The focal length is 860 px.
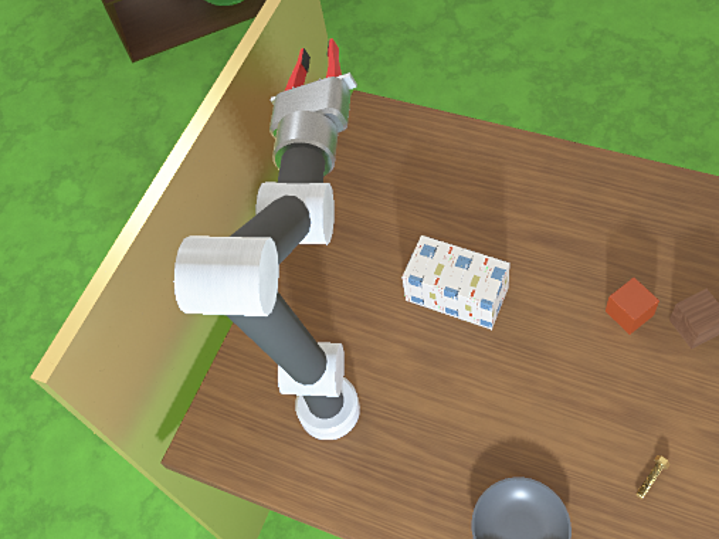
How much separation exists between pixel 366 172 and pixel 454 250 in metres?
0.243

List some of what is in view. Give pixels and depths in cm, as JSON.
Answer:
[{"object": "cube", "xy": [631, 305], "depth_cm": 112.5}, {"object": "bowl", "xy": [521, 528], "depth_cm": 104.9}, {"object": "block", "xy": [699, 318], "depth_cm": 110.2}, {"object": "box", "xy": [455, 281], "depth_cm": 114.5}]

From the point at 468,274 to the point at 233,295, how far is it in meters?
0.541

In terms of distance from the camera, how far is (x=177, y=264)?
0.668 m

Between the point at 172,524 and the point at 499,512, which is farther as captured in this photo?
the point at 172,524

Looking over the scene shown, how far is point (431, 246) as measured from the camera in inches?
46.29

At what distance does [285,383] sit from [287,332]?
0.208 m

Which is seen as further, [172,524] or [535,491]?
[172,524]

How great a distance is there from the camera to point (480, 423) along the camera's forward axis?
1121mm

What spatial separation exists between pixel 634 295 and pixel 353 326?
384 millimetres

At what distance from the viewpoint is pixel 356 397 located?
112.5 centimetres

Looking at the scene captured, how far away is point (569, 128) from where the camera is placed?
2.139 metres

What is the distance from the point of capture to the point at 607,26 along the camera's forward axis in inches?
90.19

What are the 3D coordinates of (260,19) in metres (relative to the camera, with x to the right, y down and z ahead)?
(-0.136, -0.341, 1.150)

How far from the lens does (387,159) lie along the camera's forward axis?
1.345m

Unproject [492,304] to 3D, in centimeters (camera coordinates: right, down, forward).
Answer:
(17.5, 4.5, 112.2)

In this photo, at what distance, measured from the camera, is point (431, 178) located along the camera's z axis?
1.318 metres
